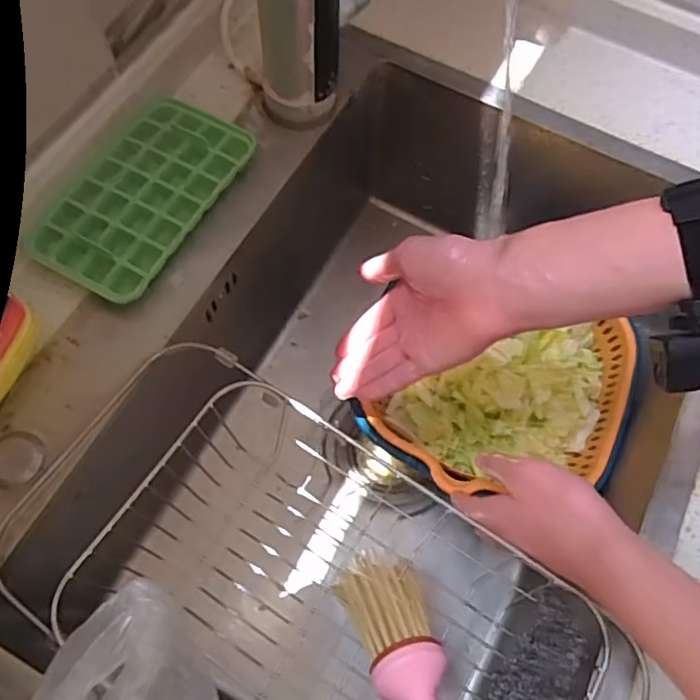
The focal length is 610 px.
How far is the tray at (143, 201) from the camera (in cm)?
48.0
